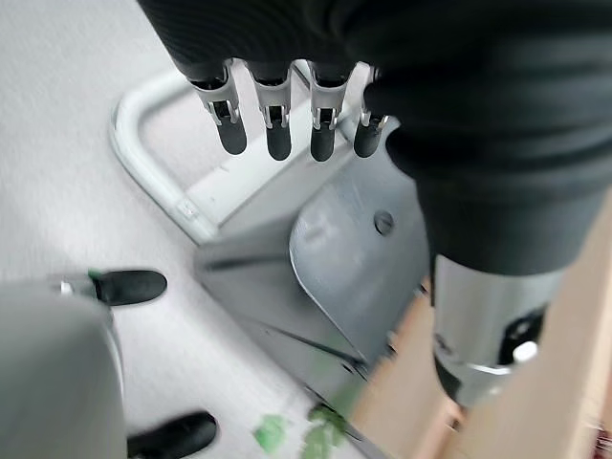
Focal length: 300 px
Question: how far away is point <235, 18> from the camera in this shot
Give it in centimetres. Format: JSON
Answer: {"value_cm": 6.9}

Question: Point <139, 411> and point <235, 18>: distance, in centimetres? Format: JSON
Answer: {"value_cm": 68.4}

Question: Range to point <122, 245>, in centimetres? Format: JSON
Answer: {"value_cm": 56.9}

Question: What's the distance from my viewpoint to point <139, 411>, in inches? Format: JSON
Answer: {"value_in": 22.1}

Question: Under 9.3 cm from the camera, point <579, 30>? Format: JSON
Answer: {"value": true}

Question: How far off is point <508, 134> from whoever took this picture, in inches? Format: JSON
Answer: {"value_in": 2.0}

